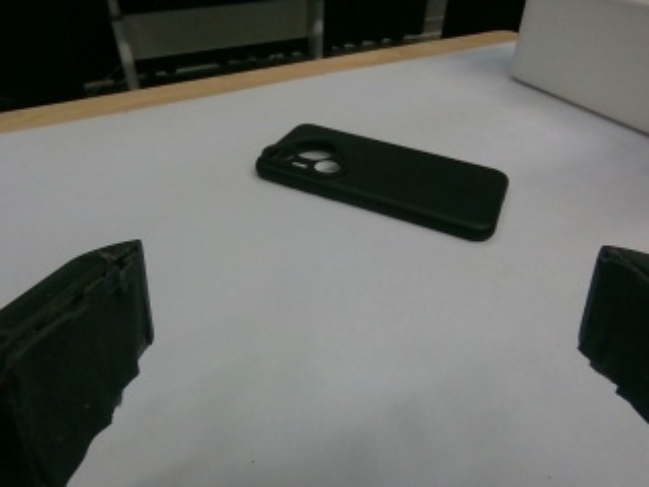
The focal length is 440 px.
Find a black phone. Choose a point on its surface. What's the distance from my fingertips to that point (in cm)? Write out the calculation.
Where the fingertips would meet: pixel (361, 273), depth ~ 11.4 cm
Black phone: pixel (384, 179), depth ~ 29.2 cm
Ahead = object depth - fingertip depth = 29.2 - 11.4 = 17.8 cm
Right of the fingertips ~ 3.0 cm
Down from the fingertips ~ -5.0 cm
Distance = sqrt(ahead**2 + right**2 + down**2) = sqrt(17.8**2 + 3.0**2 + (-5.0)**2) = 18.7 cm
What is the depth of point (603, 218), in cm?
28.4
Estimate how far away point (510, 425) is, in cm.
17.6
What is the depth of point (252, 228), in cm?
26.5
